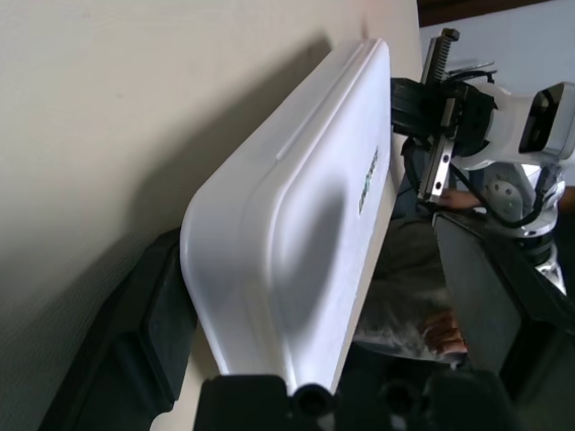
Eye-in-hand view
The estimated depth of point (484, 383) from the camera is 2.4 in.
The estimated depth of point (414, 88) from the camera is 11.1 in.
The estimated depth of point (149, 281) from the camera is 3.6 in.
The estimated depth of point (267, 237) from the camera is 3.7 in.
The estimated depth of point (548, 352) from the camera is 2.9 in.
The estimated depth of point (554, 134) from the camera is 9.2 in.
